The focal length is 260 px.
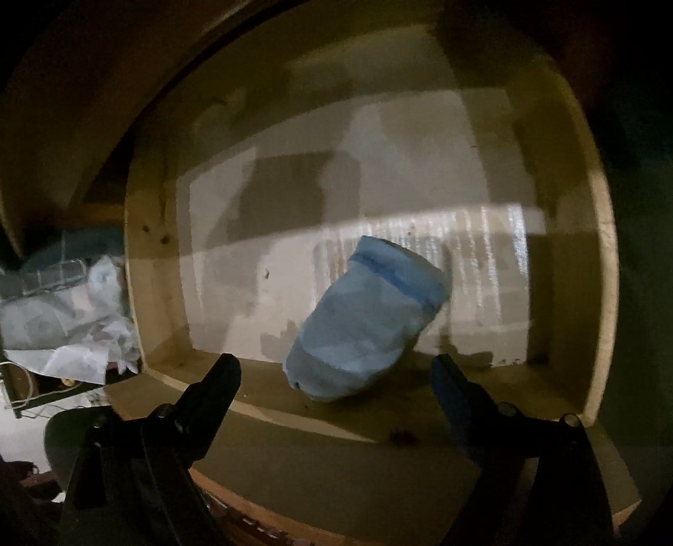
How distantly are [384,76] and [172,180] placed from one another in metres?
0.250

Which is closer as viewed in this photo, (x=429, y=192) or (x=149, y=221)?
(x=429, y=192)

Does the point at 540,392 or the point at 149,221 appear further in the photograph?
the point at 149,221

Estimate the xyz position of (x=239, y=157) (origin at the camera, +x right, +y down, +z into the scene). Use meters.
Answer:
(-0.088, -0.118, 0.206)

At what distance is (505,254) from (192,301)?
0.290 metres

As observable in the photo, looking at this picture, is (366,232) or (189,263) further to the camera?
(189,263)

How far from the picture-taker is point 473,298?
0.470ft

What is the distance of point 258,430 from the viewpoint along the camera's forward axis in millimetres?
123

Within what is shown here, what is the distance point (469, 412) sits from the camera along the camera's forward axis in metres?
0.069

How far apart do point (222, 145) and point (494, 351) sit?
0.953 feet

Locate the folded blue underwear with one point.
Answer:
(363,318)

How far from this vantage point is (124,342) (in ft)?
2.511

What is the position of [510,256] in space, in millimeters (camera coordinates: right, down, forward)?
(107, -18, 132)

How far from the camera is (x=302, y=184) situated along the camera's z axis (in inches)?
7.26

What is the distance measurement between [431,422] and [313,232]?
0.146m

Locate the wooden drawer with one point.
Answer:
(599, 251)

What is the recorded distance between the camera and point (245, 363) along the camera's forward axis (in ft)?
0.687

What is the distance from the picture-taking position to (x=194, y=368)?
0.683ft

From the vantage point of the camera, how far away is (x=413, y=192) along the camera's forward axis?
6.06 inches
